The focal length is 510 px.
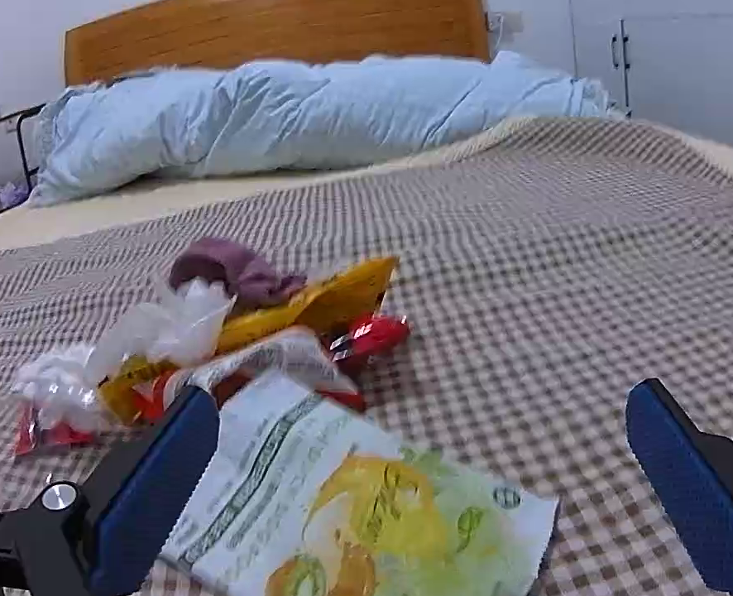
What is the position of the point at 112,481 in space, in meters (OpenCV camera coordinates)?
(-0.044, 0.032, 0.076)

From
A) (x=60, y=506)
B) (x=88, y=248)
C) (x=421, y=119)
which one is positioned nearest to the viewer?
(x=60, y=506)

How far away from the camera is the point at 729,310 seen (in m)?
0.32

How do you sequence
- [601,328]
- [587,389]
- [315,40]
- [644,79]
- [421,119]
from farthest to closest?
[315,40] → [644,79] → [421,119] → [601,328] → [587,389]

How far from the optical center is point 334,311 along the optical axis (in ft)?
1.13

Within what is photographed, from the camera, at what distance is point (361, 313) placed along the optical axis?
14.11 inches

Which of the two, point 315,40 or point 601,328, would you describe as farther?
point 315,40

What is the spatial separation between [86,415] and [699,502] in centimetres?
31.6

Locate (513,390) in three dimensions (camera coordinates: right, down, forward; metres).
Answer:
(0.090, 0.059, 0.306)

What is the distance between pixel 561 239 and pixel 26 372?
485 millimetres

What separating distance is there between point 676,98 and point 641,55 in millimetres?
242

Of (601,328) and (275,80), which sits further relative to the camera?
(275,80)

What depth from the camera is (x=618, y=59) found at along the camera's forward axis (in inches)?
63.18

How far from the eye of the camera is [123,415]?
0.986 feet

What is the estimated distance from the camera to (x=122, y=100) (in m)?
1.15

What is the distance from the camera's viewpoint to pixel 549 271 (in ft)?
1.41

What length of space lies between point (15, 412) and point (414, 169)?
69.8 cm

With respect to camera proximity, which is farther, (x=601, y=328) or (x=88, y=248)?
(x=88, y=248)

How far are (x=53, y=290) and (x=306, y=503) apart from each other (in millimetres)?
541

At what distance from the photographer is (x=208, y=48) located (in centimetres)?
178.6

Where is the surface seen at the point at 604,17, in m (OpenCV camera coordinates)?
(0.916, -1.086, 1.614)

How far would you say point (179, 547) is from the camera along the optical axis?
0.21m

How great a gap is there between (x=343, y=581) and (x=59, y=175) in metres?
1.38
